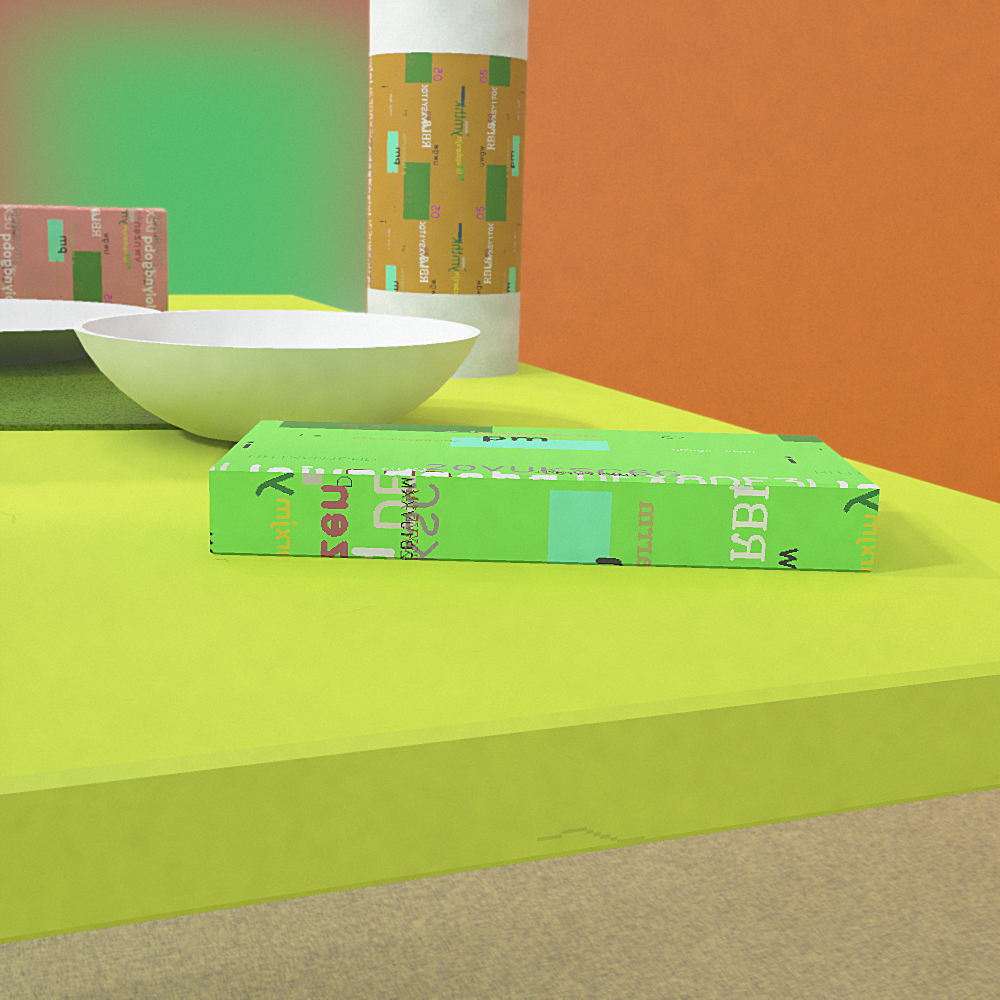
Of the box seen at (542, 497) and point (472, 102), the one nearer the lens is the box seen at (542, 497).
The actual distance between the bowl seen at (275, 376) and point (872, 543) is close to 0.20 m.
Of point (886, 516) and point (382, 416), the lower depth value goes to point (886, 516).
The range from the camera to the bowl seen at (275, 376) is 0.48 m.
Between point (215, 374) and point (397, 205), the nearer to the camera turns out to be point (215, 374).
